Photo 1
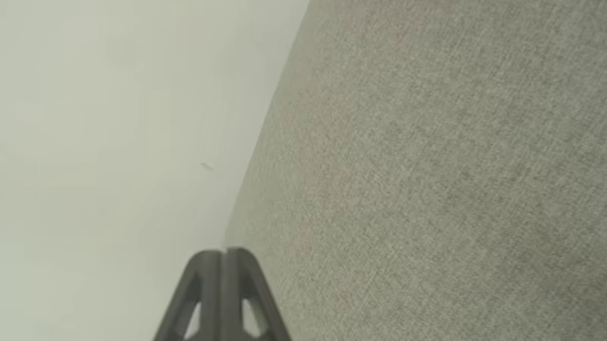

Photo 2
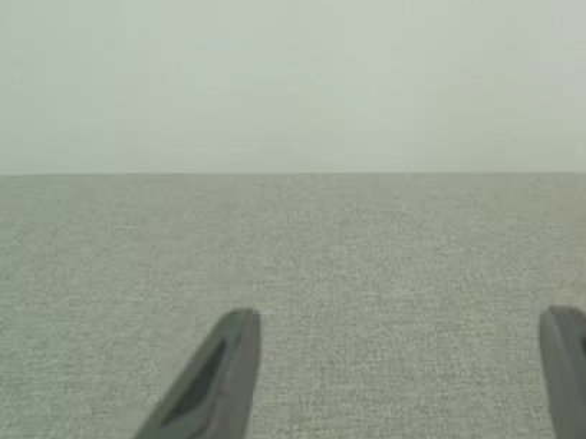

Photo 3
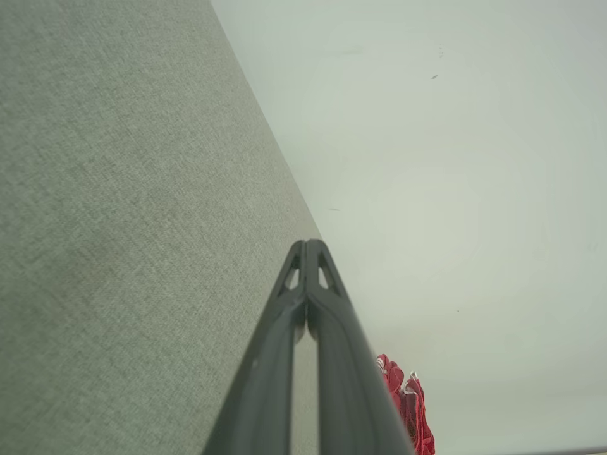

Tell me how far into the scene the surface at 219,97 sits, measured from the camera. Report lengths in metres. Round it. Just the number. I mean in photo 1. 0.61
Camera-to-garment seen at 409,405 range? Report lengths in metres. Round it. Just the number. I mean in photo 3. 0.55
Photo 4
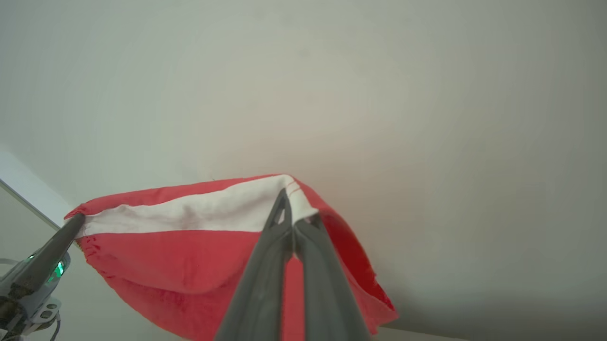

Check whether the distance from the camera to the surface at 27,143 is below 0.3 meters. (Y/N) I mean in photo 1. N.
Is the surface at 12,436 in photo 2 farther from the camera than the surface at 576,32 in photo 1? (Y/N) Y.
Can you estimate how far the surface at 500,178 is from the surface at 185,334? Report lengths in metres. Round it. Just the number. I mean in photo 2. 0.27
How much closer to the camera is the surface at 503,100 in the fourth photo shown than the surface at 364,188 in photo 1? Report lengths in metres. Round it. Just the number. 0.09
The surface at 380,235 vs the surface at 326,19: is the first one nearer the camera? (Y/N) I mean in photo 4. N.
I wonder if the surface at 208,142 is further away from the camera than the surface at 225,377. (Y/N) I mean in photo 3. Y.
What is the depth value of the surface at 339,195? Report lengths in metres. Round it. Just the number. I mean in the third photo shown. 0.65
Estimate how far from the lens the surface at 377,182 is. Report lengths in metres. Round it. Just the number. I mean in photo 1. 0.27
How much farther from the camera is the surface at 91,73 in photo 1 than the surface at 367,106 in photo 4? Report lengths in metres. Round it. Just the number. 0.33
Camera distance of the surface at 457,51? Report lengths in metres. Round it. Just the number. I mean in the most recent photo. 0.19
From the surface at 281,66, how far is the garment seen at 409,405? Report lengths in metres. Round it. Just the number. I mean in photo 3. 0.66
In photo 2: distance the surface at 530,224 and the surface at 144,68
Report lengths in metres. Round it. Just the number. 0.39
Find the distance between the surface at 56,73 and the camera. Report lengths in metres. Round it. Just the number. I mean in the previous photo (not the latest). 0.15
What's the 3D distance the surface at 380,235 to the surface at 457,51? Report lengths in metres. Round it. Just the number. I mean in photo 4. 0.24
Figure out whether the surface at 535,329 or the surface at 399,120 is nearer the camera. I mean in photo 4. surface at 399,120
